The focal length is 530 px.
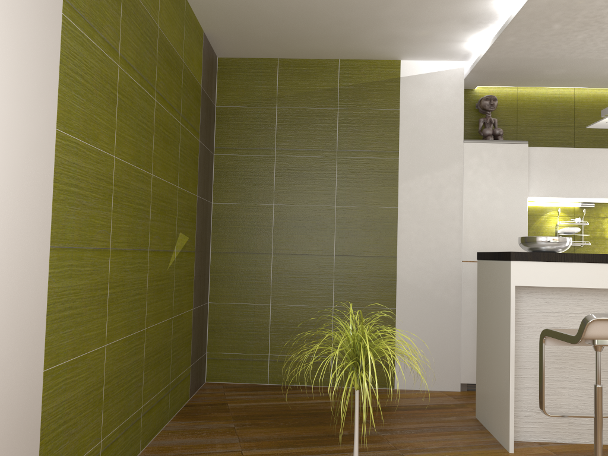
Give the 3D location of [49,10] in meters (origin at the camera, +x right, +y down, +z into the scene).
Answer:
(-0.86, -0.74, 1.78)

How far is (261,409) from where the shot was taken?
3.66 m

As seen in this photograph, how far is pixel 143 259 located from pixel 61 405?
97cm

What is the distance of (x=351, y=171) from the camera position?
443 cm

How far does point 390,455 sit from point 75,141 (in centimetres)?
225

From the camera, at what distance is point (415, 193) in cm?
440

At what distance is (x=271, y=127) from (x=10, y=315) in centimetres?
314

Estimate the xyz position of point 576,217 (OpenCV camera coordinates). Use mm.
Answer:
(2486, -95, 4809)

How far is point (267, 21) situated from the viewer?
3784mm

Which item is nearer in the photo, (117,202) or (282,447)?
(117,202)

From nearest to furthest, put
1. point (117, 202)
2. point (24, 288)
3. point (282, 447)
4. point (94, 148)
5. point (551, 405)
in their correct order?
point (24, 288), point (94, 148), point (117, 202), point (282, 447), point (551, 405)

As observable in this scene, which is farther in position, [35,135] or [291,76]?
[291,76]

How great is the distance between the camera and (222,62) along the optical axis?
14.8ft

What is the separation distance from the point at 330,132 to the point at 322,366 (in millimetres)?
1955

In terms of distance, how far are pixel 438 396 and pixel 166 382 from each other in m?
2.12

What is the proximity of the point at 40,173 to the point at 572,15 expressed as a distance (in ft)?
10.8

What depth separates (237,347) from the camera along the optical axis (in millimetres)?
4383

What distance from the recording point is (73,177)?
1.98 meters

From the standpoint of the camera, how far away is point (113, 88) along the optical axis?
7.65 ft

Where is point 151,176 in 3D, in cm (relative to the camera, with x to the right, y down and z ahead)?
(-83, -28, 286)

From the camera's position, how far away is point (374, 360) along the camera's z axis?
6.71ft

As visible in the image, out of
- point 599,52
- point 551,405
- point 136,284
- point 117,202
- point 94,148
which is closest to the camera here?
point 94,148
